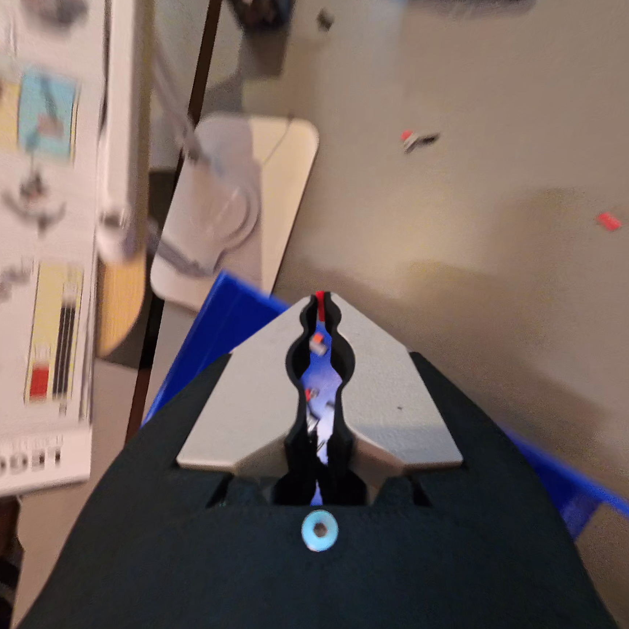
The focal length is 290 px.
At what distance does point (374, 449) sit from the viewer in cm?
6.4

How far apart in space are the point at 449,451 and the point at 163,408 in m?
0.070

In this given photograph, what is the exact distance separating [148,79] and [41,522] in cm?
54.1

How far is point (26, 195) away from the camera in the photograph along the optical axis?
152mm

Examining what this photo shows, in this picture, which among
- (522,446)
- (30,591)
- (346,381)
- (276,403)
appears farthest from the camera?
(30,591)

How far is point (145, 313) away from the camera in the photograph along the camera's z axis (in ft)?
1.229

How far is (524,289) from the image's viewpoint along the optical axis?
0.246 m

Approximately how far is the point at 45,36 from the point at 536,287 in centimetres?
35.5

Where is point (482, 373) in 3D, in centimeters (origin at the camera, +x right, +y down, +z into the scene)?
(14.7, 5.2, 24.8)

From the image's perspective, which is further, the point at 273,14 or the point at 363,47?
the point at 273,14

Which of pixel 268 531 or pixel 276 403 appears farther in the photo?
pixel 276 403

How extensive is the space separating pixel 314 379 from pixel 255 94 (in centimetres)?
33.6

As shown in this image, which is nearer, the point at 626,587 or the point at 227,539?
the point at 227,539

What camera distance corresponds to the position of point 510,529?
0.050 meters

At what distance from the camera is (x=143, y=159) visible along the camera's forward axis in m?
0.182

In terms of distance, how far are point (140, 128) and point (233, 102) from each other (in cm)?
23.8

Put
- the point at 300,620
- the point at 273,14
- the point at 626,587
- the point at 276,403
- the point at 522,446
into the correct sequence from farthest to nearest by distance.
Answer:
the point at 273,14 > the point at 626,587 > the point at 522,446 > the point at 276,403 > the point at 300,620

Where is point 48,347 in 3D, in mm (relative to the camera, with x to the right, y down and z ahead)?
(-132, 17, 150)

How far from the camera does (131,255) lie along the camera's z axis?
17.2cm

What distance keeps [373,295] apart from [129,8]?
0.245m

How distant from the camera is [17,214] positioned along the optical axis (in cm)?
15.0

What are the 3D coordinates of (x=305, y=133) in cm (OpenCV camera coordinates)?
(-0.8, -19.3, 32.7)

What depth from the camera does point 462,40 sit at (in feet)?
0.942
